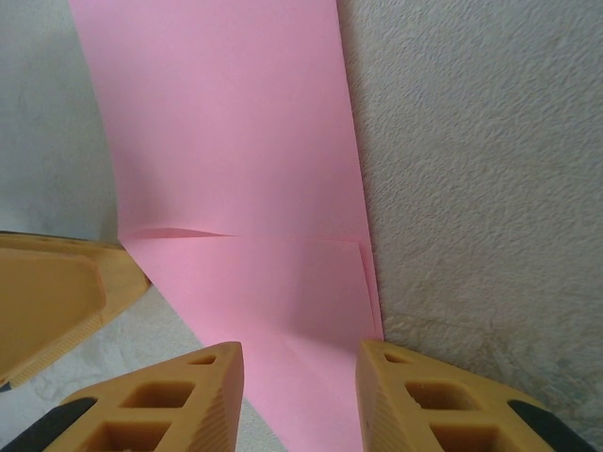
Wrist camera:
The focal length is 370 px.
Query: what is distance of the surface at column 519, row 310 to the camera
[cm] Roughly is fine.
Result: about 7 cm
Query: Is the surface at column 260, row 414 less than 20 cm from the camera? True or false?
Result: true
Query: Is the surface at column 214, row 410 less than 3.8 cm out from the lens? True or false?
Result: false
